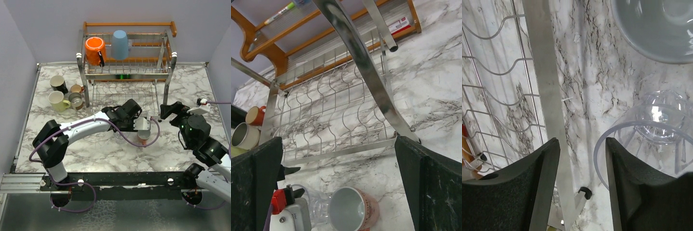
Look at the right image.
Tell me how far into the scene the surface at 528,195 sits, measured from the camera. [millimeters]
75 millimeters
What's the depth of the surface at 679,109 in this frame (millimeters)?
182 millimeters
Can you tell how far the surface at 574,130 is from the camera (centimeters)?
26.8 centimeters
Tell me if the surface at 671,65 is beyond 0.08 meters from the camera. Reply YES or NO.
YES
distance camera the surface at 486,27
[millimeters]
262 millimeters
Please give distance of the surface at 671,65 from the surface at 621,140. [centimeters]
10.5 centimeters
